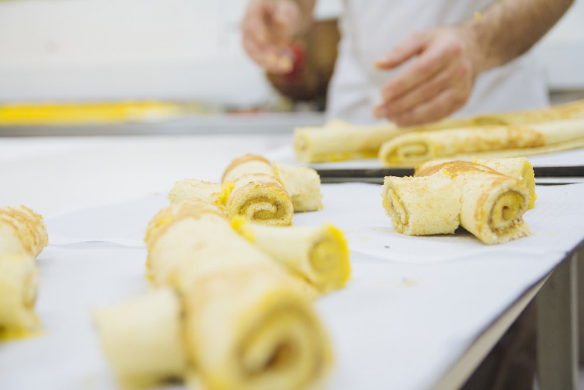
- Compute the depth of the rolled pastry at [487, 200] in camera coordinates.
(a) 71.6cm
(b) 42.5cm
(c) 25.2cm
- a
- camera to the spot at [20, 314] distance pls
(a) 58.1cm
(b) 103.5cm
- a
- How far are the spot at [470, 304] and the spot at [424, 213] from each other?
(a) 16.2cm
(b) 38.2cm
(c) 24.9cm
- a
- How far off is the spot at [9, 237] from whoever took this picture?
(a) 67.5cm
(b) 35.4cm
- a
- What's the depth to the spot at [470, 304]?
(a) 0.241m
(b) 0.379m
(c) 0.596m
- c
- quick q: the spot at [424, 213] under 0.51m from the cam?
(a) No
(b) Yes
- a
